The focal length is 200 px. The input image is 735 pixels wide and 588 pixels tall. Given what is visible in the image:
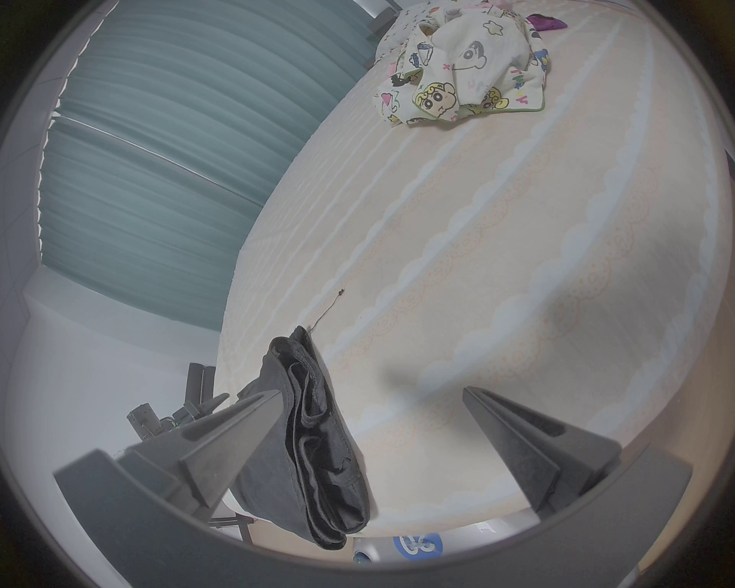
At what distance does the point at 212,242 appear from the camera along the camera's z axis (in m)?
1.43

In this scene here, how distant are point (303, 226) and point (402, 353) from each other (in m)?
0.33

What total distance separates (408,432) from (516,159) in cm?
21.3

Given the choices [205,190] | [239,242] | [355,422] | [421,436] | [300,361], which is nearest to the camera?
[421,436]

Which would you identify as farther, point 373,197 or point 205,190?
point 205,190

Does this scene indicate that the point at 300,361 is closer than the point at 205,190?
Yes

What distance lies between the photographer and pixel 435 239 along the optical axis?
0.481 feet

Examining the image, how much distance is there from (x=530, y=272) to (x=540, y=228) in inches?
1.18

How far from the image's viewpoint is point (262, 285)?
18.18 inches

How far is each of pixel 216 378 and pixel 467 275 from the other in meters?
0.91

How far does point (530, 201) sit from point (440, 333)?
10.7 centimetres

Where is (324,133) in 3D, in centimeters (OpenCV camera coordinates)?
(-17.4, -65.9, 66.7)

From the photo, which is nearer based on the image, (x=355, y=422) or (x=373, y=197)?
(x=355, y=422)

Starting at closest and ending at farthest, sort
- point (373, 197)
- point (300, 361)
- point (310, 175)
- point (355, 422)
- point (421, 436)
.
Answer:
point (421, 436) → point (355, 422) → point (300, 361) → point (373, 197) → point (310, 175)

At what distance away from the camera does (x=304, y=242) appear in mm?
338

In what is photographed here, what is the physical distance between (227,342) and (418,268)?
750mm

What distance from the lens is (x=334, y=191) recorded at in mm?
325

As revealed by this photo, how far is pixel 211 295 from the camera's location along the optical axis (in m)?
1.76

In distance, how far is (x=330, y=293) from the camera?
0.737 feet

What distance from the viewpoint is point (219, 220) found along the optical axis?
1340mm

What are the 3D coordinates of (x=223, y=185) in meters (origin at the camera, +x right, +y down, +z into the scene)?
(-1.084, -0.824, 1.176)

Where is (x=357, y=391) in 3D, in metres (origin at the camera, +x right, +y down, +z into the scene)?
(-0.007, 0.078, 0.151)

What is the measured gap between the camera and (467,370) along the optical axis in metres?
0.10
